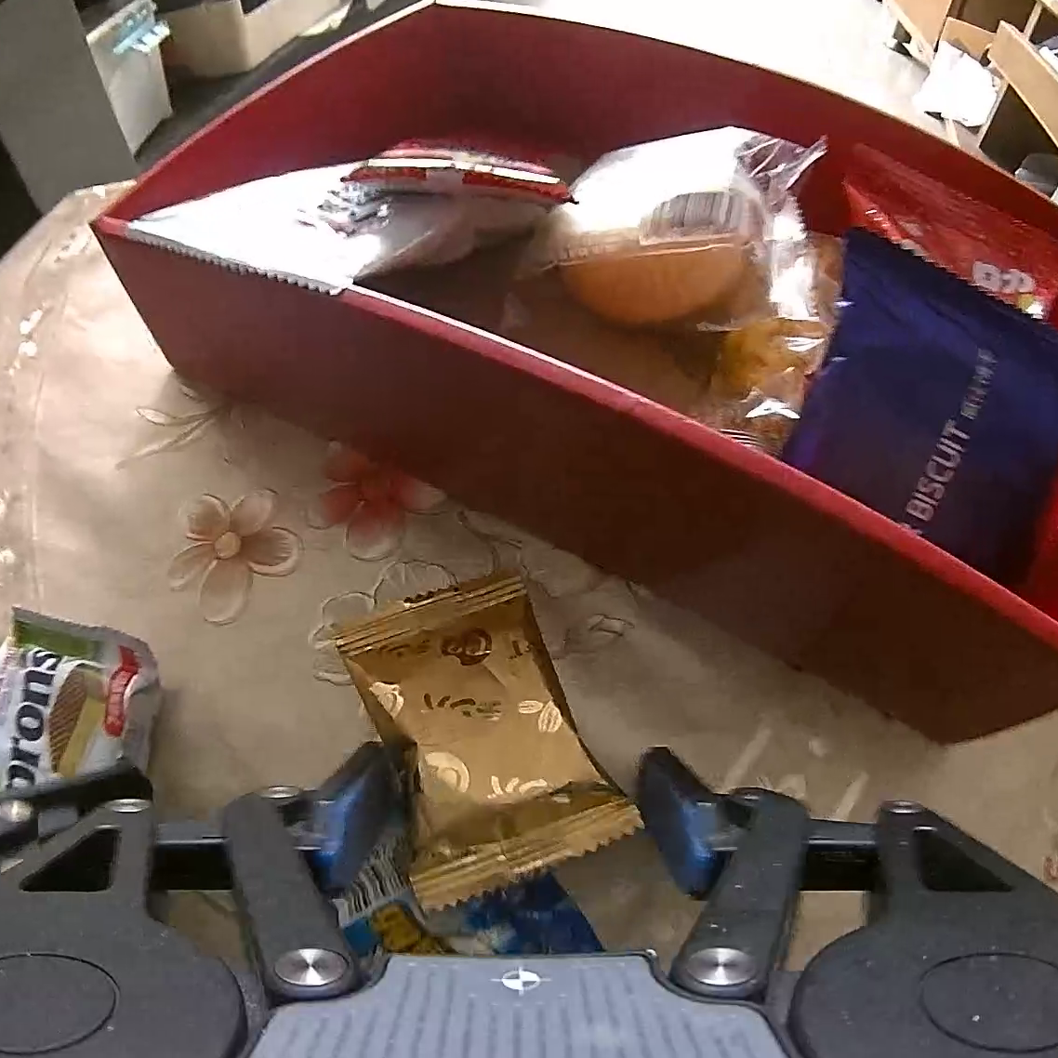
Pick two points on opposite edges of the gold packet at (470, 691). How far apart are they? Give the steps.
True span ≈ 6.0 cm
Edge pixels: (437, 592), (532, 872)
Span in pixels = √((532 − 437)² + (872 − 592)²) = 296 px
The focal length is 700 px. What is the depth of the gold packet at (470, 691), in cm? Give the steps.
Depth = focal length × true span / span in pixels = 700 × 6.0 / 296 = 14.2 cm
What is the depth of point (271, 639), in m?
0.178
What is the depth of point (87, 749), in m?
0.147
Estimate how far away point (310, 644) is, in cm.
17.7
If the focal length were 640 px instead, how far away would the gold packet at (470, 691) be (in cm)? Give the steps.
Depth = focal length × true span / span in pixels = 640 × 6.0 / 296 = 13.0 cm
